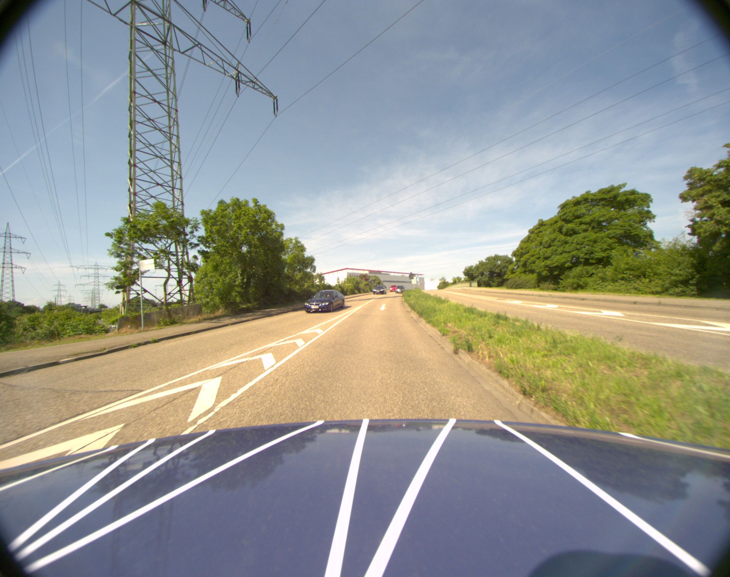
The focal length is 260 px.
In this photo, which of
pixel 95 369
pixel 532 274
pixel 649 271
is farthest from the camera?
pixel 532 274

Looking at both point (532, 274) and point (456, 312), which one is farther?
point (532, 274)

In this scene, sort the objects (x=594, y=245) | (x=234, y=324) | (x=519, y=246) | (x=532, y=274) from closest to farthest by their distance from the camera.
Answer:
1. (x=234, y=324)
2. (x=594, y=245)
3. (x=532, y=274)
4. (x=519, y=246)

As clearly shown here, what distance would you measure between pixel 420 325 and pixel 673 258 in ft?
55.1

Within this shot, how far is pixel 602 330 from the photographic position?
7052 mm

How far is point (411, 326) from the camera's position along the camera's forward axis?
10260 mm

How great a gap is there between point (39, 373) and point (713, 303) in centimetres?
2383

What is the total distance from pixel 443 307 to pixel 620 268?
16325 mm

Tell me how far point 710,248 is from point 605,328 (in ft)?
36.9

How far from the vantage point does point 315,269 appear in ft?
111

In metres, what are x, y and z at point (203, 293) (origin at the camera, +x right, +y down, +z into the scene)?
(-15.24, 0.21, 23.99)

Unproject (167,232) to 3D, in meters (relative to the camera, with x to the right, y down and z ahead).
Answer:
(-9.90, -2.94, 12.74)

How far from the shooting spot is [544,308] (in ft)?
40.2

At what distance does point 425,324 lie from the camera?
9.78 meters

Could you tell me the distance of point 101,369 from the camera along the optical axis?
6.55m

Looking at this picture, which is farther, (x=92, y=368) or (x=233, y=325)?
(x=233, y=325)

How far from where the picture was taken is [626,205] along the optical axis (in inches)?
947

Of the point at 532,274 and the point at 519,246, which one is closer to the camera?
the point at 532,274

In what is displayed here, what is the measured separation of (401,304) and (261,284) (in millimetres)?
11353

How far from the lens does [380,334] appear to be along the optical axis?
8.99 metres

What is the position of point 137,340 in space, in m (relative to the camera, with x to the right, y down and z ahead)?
(-8.90, 1.90, 9.94)

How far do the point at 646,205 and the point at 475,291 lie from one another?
53.9 feet

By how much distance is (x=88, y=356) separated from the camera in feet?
25.1
